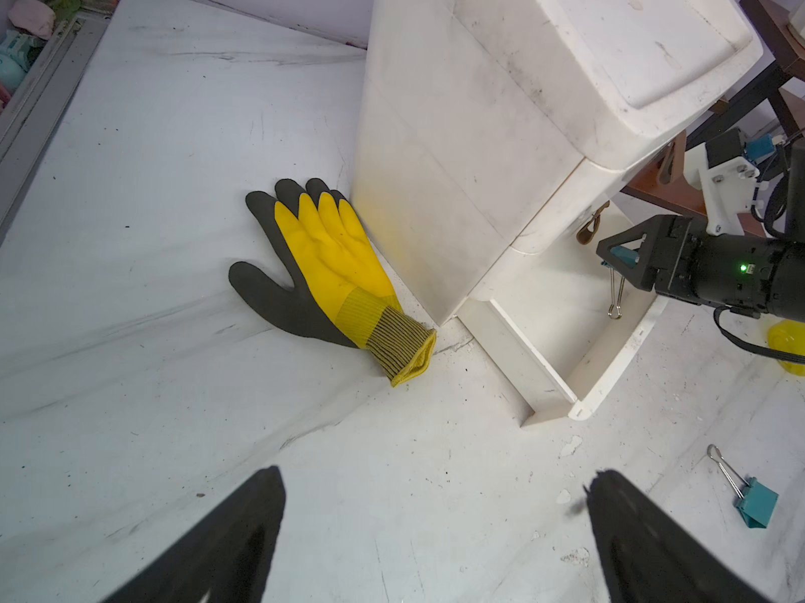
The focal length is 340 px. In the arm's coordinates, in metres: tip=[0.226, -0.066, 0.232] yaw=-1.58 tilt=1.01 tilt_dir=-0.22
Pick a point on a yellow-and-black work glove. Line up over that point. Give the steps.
Yellow-and-black work glove: pixel (340, 306)
Going straight down, the gripper lands at: (357, 494)
Gap right in the image: about -0.035 m
Gap up in the image: about 0.142 m
Image right, in the arm's axes = (cos(yaw), sin(yaw)) = (cos(-1.58), sin(-1.58)) = (-0.009, -1.000)
Image up, in the arm's axes = (-sin(yaw), cos(yaw)) = (1.000, -0.009)
Move = gap right * image right + gap up * image up = -0.035 * (-0.009, -1.000) + 0.142 * (1.000, -0.009) = (0.142, 0.034) m
Target = tip + move = (0.226, -0.066) + (0.142, 0.034) = (0.368, -0.032) m
Length of the move = sqrt(0.142^2 + 0.034^2) = 0.146 m
Lined up before the move (within 0.02 m)? 0.146 >= 0.02, so no
